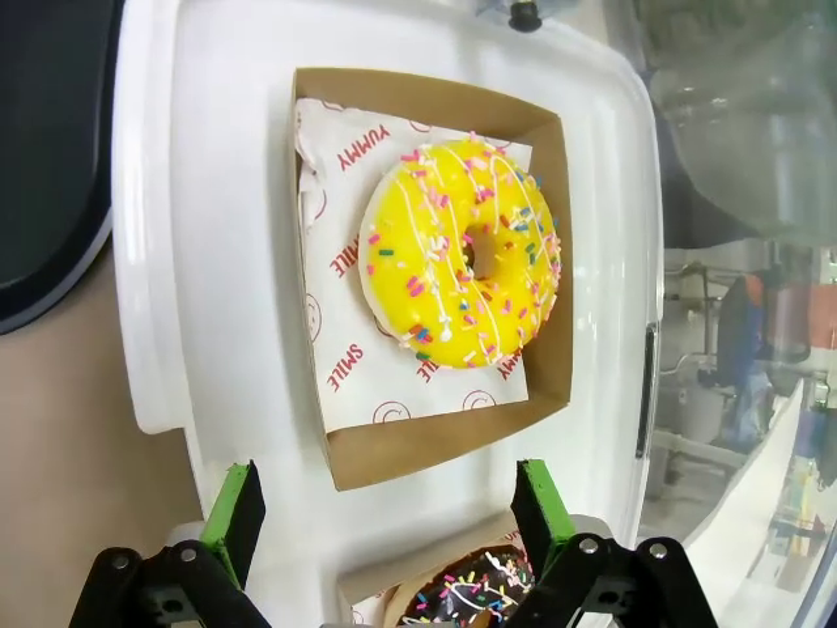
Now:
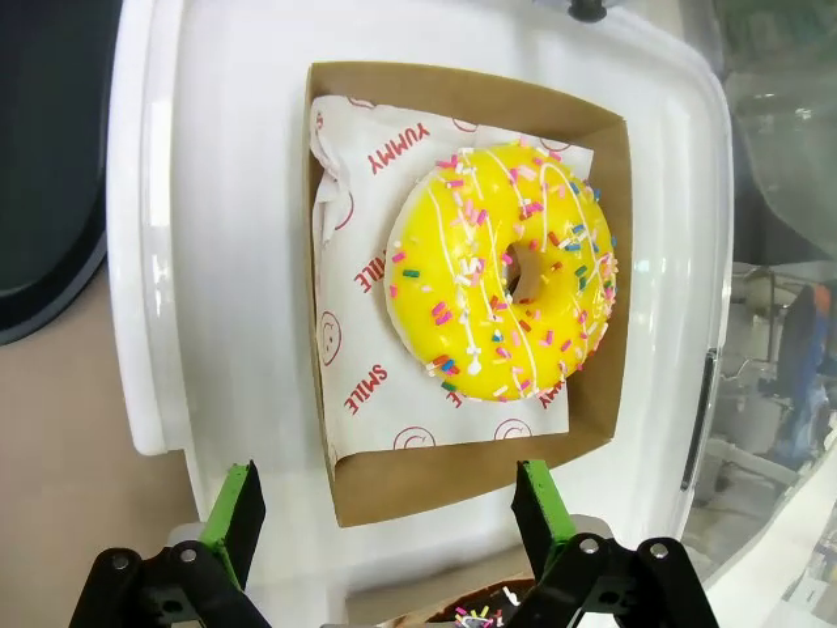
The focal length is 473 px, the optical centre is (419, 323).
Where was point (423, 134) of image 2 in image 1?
[384, 134]
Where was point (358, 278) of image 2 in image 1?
[333, 264]
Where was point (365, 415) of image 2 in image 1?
[346, 392]
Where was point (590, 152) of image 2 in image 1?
[529, 148]
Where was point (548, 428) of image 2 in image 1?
[510, 397]
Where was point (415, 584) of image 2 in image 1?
[401, 559]
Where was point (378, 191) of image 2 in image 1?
[347, 186]
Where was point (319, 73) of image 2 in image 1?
[301, 78]
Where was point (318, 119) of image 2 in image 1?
[298, 119]
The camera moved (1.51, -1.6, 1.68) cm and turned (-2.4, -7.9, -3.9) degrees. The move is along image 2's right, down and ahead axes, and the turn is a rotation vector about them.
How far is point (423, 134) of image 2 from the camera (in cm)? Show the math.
Match in image 1: (384, 134)
Lens distortion: too large to triangulate
Depth by eye ≈ 16.2 cm
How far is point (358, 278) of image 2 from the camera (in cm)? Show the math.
Match in image 1: (333, 264)
Lens distortion: small
Without the rotation = (333, 264) rotated by (2.4, 7.9, 3.9) degrees = (404, 241)
Disparity in x = 404 - 358 = 46 px
Pixels from centre = 404 - 419 = -15 px
Depth = (focal length × move right - pixels from centre × move ahead) / disparity = (473 × 1.51 - (-15) × 1.68) / 46 = (714.23 - (-25.2)) / 46 = 739.43 / 46 = 16.1 cm
